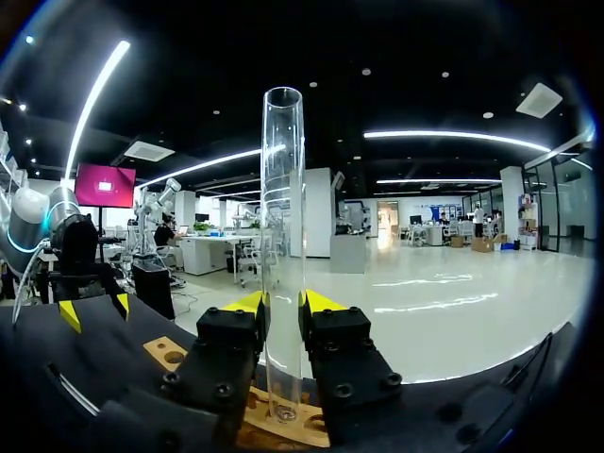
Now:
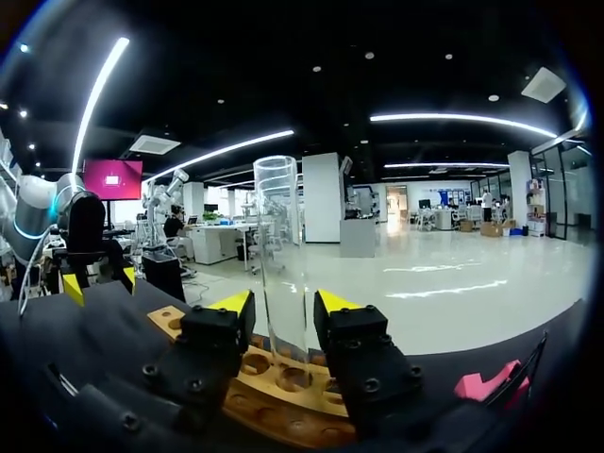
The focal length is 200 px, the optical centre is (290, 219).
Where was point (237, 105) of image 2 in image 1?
[232, 117]
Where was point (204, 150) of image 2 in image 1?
[198, 160]
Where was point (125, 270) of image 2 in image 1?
[119, 296]
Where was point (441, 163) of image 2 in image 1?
[433, 179]
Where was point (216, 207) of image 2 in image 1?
[207, 217]
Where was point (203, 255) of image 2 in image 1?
[192, 265]
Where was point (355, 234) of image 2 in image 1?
[345, 249]
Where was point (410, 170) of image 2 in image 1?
[401, 186]
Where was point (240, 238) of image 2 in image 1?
[230, 250]
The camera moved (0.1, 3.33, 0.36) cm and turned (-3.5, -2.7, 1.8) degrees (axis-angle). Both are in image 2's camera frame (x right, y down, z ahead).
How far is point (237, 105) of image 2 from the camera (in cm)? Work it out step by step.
Match in image 1: (232, 117)
Lens distortion: too large to triangulate
Estimated depth ~ 264.0 cm
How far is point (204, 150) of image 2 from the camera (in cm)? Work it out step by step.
Match in image 1: (198, 160)
Lens distortion: too large to triangulate
Estimated depth ~ 418.7 cm
